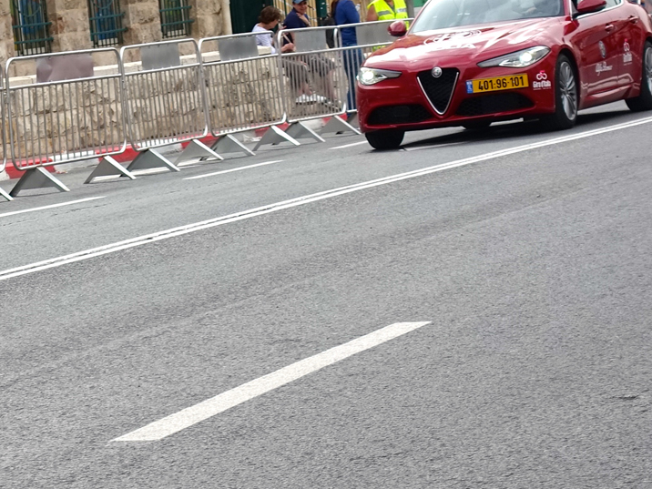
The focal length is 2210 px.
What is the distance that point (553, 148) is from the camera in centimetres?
1863

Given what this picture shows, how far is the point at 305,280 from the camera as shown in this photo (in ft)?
36.4

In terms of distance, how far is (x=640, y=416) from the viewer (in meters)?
7.02

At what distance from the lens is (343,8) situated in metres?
27.5

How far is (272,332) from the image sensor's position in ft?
30.8

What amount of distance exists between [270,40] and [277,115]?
3.01 feet

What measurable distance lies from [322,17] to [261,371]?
108ft

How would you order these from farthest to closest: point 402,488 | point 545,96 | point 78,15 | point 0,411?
point 78,15 > point 545,96 > point 0,411 > point 402,488

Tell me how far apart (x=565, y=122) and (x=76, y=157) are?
186 inches

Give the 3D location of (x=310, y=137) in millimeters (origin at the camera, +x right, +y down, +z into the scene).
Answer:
(-182, -1218, 25104)

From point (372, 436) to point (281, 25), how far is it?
78.4ft

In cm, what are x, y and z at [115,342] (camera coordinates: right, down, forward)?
(-90, 42, 943)

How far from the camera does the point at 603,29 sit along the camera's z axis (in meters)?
22.3

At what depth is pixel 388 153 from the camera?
20452 mm

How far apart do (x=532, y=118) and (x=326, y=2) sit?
765 inches

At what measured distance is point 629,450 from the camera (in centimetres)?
653

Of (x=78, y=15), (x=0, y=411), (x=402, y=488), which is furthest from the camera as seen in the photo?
(x=78, y=15)

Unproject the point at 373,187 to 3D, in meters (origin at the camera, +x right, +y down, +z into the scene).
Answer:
(0.35, -0.42, 16.30)

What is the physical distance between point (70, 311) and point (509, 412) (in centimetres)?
383

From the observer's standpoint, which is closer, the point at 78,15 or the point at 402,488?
the point at 402,488

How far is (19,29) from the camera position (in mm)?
31750

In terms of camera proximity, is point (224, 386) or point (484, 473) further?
point (224, 386)

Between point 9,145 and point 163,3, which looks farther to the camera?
point 163,3
